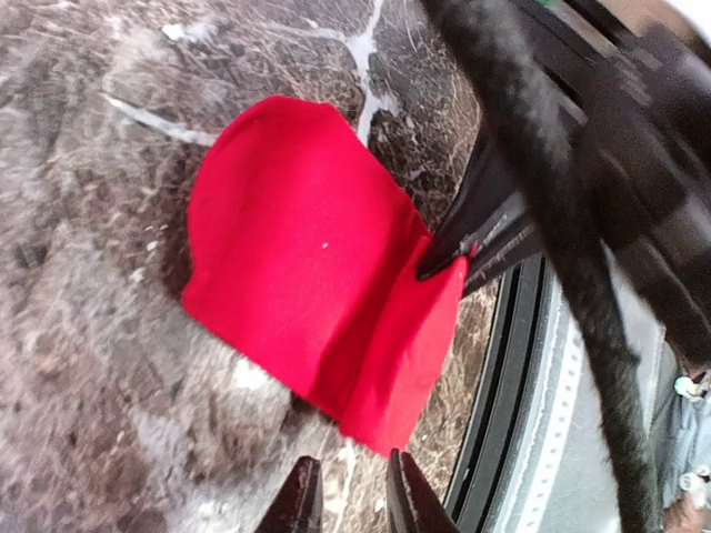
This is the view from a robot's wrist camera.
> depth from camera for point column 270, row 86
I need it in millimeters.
Somewhere near 116 millimeters.
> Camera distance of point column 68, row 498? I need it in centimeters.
The camera is 7.2 centimeters from point column 68, row 498.
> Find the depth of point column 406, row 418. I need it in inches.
It's roughly 4.3 inches from the lens.
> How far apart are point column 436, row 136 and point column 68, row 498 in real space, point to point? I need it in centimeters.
It's about 19.1 centimeters.
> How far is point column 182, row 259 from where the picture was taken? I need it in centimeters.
I'd estimate 9.8 centimeters.
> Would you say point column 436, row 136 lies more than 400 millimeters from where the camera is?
no
